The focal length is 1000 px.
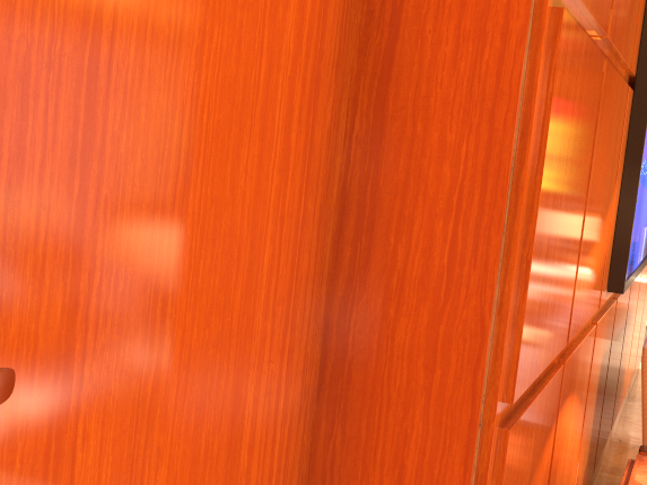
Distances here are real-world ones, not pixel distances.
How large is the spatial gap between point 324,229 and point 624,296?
2996 millimetres

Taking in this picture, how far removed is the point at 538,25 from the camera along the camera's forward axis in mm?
1816

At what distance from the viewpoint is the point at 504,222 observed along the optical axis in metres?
1.84

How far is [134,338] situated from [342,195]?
2.40 ft

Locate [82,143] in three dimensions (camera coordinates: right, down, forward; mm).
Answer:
(-273, -112, 1131)

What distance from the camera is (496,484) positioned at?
194 centimetres

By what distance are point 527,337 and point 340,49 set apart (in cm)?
67

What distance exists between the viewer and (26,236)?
1.06m

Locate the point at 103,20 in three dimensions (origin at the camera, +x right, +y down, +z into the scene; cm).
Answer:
(-25, -25, 114)

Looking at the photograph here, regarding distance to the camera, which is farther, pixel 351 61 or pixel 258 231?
pixel 351 61

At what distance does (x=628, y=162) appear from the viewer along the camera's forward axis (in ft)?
11.5

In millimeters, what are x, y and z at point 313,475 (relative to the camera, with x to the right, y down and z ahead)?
(-20, 463, 1990)

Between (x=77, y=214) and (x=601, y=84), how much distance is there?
1808 millimetres

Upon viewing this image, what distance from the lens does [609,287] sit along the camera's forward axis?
356 centimetres

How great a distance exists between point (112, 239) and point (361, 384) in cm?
85

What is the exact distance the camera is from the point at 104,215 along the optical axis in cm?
119

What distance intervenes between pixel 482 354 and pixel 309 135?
52 cm

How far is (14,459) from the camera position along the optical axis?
1.09 metres

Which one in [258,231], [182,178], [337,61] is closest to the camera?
[182,178]

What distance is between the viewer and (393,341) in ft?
6.28

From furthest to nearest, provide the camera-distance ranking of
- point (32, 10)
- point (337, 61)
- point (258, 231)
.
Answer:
point (337, 61) > point (258, 231) > point (32, 10)

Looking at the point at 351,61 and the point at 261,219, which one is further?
the point at 351,61

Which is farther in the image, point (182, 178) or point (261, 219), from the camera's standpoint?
point (261, 219)
